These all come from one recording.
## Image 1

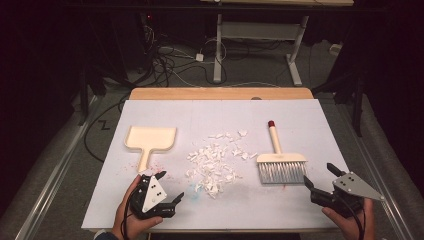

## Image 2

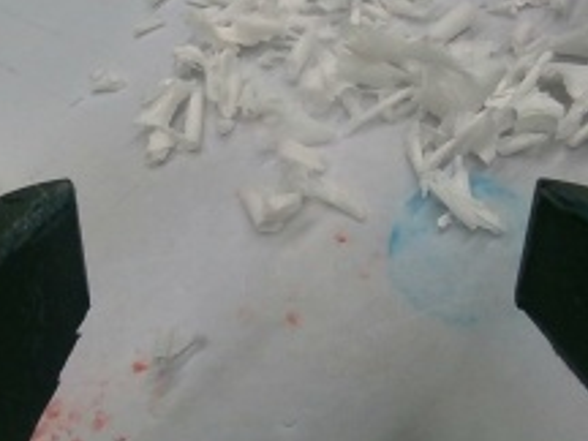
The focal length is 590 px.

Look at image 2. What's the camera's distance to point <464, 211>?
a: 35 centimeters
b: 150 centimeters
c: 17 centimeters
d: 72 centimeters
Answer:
c
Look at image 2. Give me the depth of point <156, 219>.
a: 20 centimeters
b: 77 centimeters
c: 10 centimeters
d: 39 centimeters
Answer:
a
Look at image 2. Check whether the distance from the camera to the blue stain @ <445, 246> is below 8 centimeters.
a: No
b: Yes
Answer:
a
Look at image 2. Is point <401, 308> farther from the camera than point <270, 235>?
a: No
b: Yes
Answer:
a
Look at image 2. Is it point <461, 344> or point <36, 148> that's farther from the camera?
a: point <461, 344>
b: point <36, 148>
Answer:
b
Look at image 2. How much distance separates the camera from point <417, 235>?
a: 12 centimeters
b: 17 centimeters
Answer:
b
